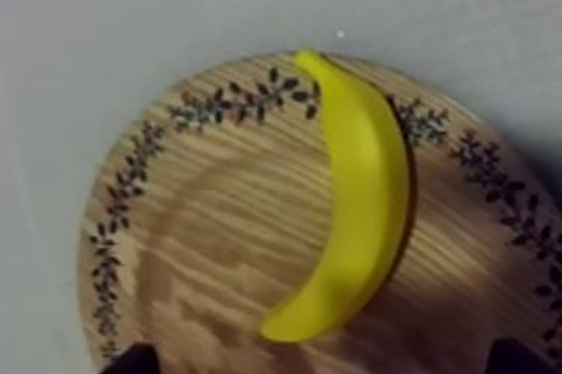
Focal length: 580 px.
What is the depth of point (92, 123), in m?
0.364
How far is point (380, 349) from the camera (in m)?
0.297
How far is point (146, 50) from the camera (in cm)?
33.7
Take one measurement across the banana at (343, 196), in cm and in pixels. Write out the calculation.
Real size ≈ 12.6 cm
Edge pixels: (327, 330), (359, 78)
Size in pixels = √((359 - 327)² + (330 - 78)²) = 254 px
